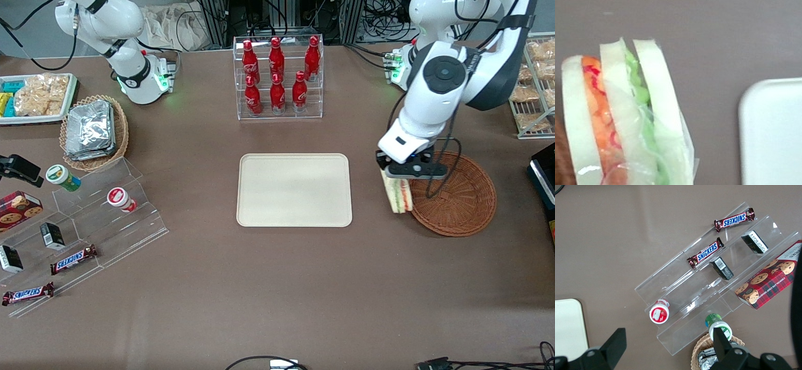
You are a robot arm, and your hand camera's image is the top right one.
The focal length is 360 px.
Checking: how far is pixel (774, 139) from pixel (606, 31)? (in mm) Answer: 219 mm
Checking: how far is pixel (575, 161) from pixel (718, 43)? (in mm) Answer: 287 mm
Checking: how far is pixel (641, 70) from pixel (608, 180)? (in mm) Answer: 55 mm
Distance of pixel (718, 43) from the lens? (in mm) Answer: 401 mm
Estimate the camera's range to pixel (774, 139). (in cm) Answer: 39.3 cm
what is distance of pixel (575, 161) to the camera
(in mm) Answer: 138 mm
